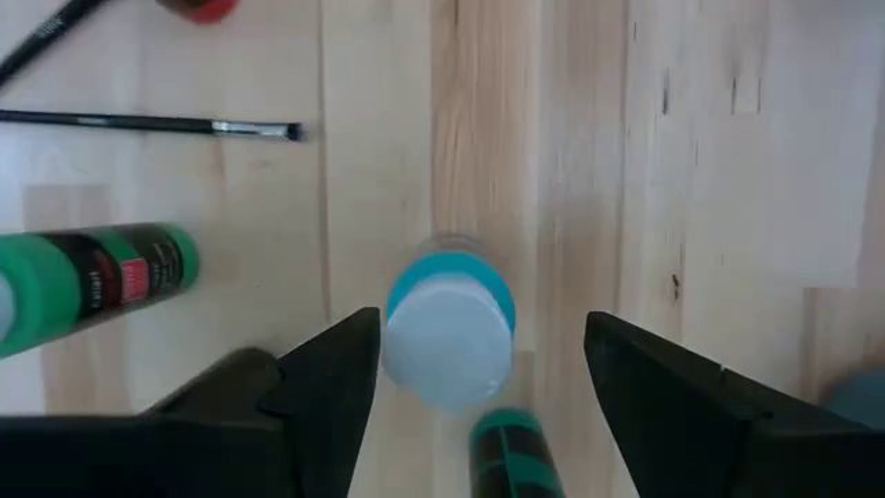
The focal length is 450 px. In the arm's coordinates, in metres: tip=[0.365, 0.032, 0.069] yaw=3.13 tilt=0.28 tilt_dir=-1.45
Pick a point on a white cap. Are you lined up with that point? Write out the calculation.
White cap: at (447, 336)
Spot straight below the gripper: (486, 327)
Offset right in the image ≈ -0.009 m
Offset up in the image ≈ 0.004 m
Image right, in the arm's axes = (cos(yaw), sin(yaw)) = (cos(3.13), sin(3.13)) = (-1.000, 0.012)
Image up, in the arm's axes = (-sin(yaw), cos(yaw)) = (-0.012, -1.000)
Move = offset right × image right + offset up × image up = -0.009 × (-1.000, 0.012) + 0.004 × (-0.012, -1.000) = (0.009, -0.004) m
Target = tip + move = (0.365, 0.032) + (0.009, -0.004) = (0.374, 0.028) m
Distance to move = √(0.009² + (-0.004)²) = 0.010 m
Lined up (within 0.02 m)? 0.010 < 0.02, so yes
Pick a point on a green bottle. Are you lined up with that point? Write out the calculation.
Green bottle: at (87, 274)
Spot straight below the gripper: (486, 327)
Offset right in the image ≈ -0.121 m
Offset up in the image ≈ 0.009 m
Image right, in the arm's axes = (cos(yaw), sin(yaw)) = (cos(3.13), sin(3.13)) = (-1.000, 0.012)
Image up, in the arm's axes = (-sin(yaw), cos(yaw)) = (-0.012, -1.000)
Move = offset right × image right + offset up × image up = -0.121 × (-1.000, 0.012) + 0.009 × (-0.012, -1.000) = (0.121, -0.010) m
Target = tip + move = (0.365, 0.032) + (0.121, -0.010) = (0.486, 0.022) m
Distance to move = √(0.121² + (-0.010)²) = 0.121 m
Lined up (within 0.02 m)? 0.121 ≥ 0.02, so no
